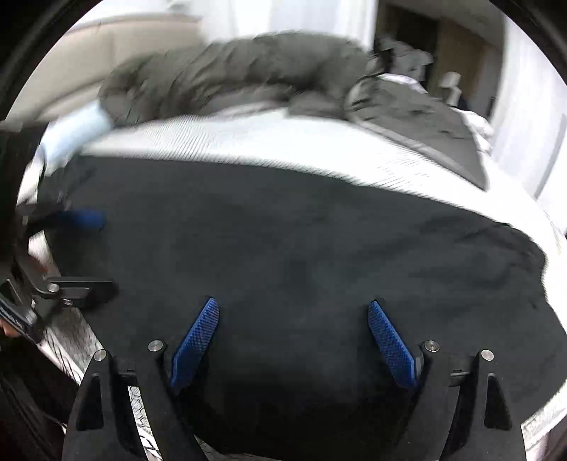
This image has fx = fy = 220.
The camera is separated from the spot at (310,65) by 0.59 m.
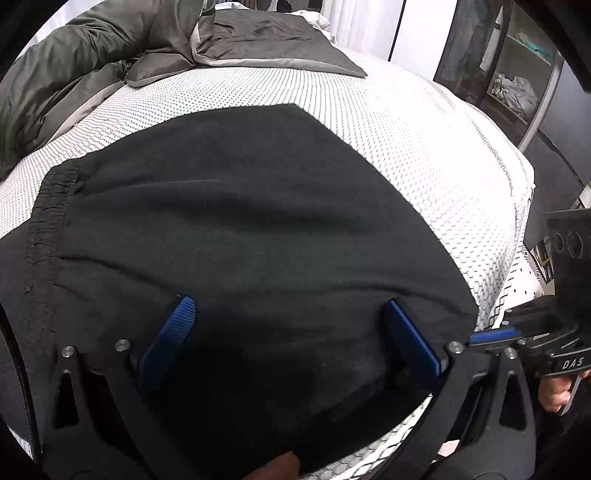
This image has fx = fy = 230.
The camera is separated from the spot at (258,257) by 0.13 m.
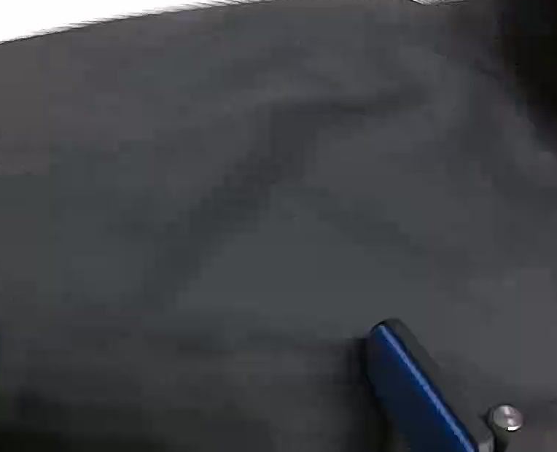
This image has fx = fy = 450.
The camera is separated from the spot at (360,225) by 0.16 m.
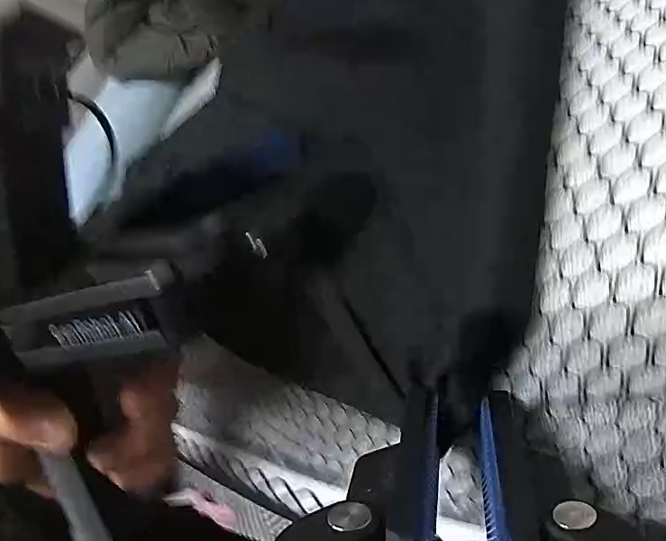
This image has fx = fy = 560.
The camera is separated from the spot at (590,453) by 0.11 m.
